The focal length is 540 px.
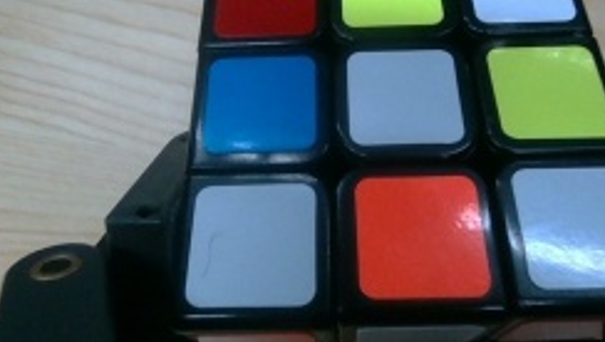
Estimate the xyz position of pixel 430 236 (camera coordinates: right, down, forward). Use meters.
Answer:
(0.016, 0.008, 0.067)

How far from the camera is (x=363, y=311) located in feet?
0.211

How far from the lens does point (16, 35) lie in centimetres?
16.8

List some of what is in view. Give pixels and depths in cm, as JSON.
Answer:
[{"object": "cube", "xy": [402, 102], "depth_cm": 7.6}]

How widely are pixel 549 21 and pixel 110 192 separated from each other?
0.367 ft

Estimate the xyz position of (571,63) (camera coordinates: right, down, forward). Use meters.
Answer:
(0.040, -0.016, 0.077)

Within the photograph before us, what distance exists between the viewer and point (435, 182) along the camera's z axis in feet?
0.230

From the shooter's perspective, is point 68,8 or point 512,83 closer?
point 512,83

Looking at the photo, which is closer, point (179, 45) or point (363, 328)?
point (363, 328)

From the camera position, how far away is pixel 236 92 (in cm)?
7.9

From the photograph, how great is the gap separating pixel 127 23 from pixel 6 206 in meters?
0.063

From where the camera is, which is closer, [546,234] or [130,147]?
[546,234]

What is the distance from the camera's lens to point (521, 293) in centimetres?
6.3

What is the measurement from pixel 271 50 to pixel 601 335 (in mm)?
62

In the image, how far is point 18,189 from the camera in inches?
5.77

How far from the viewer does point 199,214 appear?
0.236 feet

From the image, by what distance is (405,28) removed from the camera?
82mm
